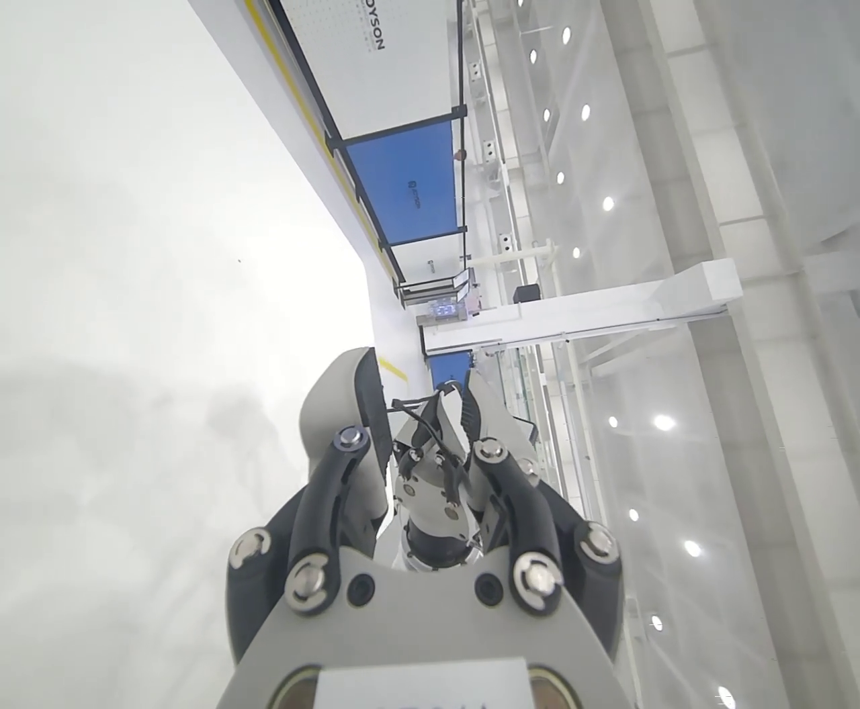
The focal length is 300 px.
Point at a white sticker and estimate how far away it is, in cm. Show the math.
Pixel: (485, 683)
Opposite edges: (318, 683), (529, 683)
Apparent span = 529 − 318 = 211 px
Real span ≈ 3.4 cm
Depth = focal length × real span / apparent span = 300 × 3.4 / 211 = 4.8 cm
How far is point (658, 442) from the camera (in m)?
3.36
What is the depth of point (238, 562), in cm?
6.8
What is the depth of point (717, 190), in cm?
235.5
